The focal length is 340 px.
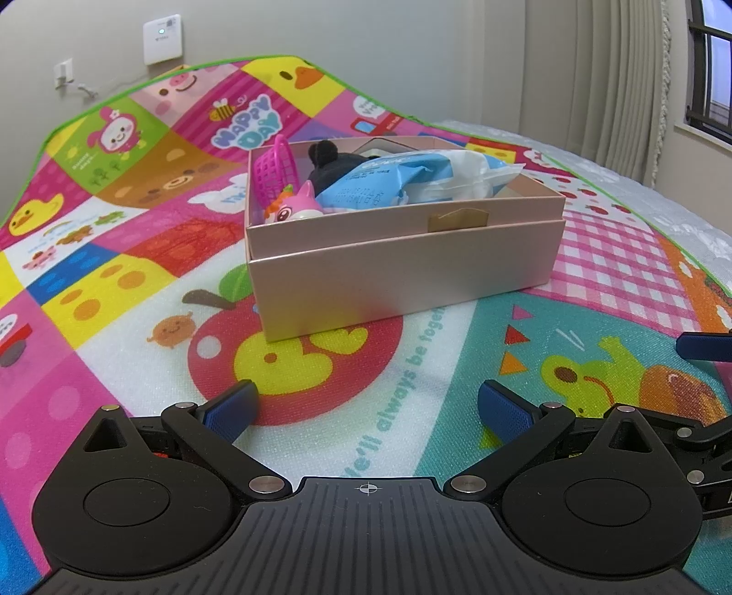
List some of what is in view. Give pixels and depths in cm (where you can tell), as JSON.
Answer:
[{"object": "pink unicorn toy", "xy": [298, 206], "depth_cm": 18.1}, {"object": "pink toy basket", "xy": [274, 171], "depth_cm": 24.9}, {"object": "window", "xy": [705, 68]}, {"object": "pink cardboard box", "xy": [393, 270], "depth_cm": 17.9}, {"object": "blue-and-white wipes pack", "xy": [411, 181], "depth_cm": 17.4}, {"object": "black plush", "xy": [330, 160], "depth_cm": 23.7}]

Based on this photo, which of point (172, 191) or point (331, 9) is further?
point (331, 9)

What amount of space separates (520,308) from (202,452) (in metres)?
0.197

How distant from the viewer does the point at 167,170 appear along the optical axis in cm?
48.4

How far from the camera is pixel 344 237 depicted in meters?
0.162

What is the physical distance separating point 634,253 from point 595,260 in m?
0.068

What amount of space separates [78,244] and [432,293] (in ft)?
1.302

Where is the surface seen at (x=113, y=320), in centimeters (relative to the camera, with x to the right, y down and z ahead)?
(-17.3, 1.4, 18.4)

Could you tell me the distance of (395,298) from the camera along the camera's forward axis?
0.621 feet

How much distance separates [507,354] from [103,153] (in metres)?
0.708

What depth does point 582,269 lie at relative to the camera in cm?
24.3

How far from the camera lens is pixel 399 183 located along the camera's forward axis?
17.1 cm

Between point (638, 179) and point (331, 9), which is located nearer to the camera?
point (331, 9)

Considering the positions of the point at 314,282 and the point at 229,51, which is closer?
the point at 314,282

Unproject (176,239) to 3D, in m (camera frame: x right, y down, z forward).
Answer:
(-0.181, -0.057, 0.283)

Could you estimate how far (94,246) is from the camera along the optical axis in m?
0.281

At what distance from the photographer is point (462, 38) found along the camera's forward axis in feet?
3.376

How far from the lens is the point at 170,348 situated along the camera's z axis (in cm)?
17.1
